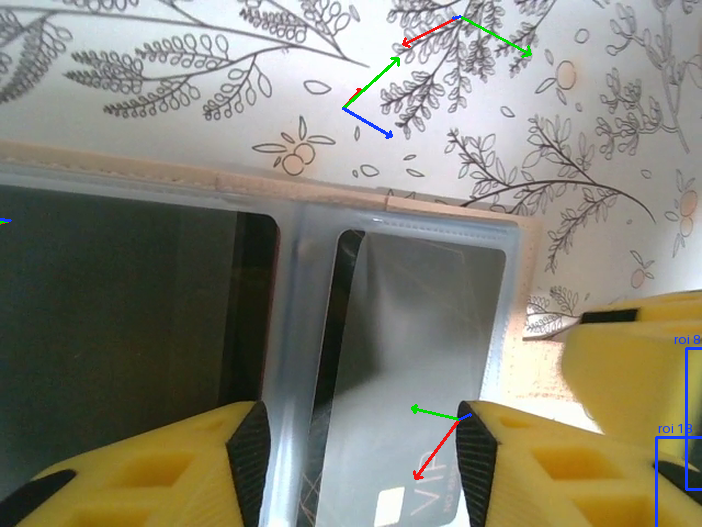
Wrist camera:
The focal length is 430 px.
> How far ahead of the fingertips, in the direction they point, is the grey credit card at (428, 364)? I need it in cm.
Around 2.4 cm
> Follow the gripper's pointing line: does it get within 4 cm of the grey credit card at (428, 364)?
Yes
